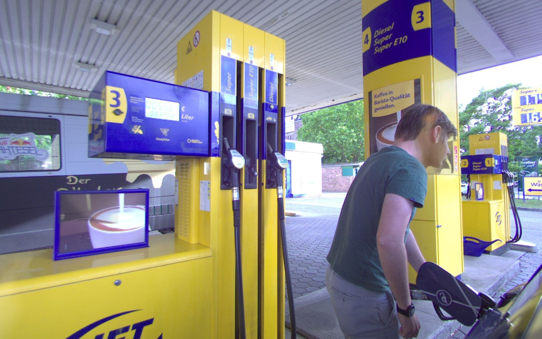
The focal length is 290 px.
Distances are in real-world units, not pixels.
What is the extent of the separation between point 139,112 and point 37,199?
3.96 meters

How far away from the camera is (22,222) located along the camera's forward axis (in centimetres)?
402

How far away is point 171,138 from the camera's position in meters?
1.27

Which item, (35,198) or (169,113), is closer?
(169,113)

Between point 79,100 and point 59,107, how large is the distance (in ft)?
1.06

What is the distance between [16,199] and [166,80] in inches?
165

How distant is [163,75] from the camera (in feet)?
4.28

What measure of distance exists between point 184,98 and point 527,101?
21.7m

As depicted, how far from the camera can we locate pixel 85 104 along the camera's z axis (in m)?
4.63

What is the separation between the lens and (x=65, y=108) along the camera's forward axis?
4457 mm

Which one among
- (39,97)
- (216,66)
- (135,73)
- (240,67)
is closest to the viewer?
(135,73)

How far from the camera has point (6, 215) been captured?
3.88 metres

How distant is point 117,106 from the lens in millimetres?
1330

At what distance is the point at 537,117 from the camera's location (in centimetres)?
1644

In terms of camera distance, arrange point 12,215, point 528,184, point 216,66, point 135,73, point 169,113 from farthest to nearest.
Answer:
point 528,184
point 12,215
point 216,66
point 169,113
point 135,73

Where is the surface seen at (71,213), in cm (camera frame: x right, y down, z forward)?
(-305, 65, 437)

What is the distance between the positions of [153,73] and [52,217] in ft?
13.6

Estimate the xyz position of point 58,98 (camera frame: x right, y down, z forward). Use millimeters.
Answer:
(-3333, -1075, 4461)

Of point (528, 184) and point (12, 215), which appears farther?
point (528, 184)

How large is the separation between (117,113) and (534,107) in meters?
22.0

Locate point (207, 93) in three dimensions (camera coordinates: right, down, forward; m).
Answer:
(-0.31, -0.36, 1.40)

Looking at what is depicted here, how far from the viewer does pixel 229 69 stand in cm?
173

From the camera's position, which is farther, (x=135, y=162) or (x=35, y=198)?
(x=135, y=162)
